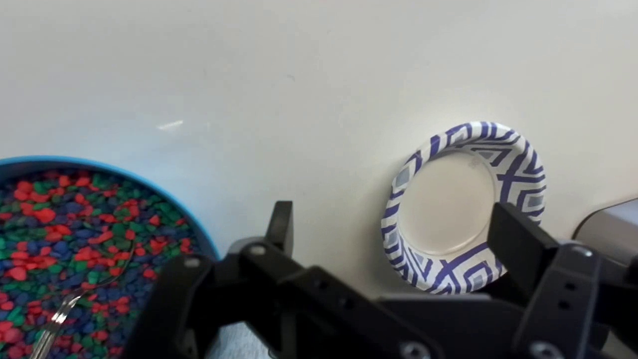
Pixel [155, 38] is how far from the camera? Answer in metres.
0.240 m

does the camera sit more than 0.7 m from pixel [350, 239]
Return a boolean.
False

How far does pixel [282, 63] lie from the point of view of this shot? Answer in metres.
0.264 m

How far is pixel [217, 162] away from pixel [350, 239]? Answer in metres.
0.130 m

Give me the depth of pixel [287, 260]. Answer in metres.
0.111 m

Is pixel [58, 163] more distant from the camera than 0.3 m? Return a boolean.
False

